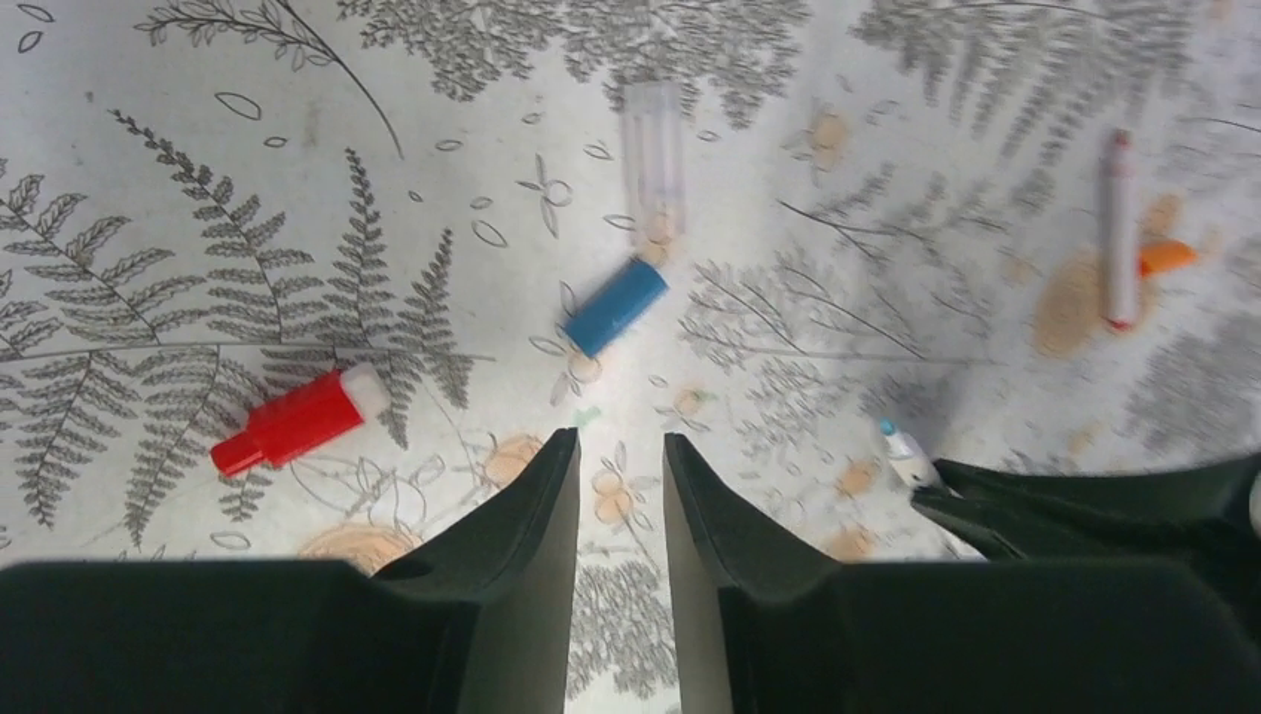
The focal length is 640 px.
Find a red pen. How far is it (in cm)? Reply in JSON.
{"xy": [330, 405], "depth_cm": 15.4}
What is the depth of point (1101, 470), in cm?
32.4
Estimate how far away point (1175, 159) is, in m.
0.258
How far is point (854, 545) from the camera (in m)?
0.268
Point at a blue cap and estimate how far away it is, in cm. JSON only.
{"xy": [619, 304], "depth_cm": 17.9}
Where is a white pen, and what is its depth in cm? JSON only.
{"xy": [1123, 231], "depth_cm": 25.2}
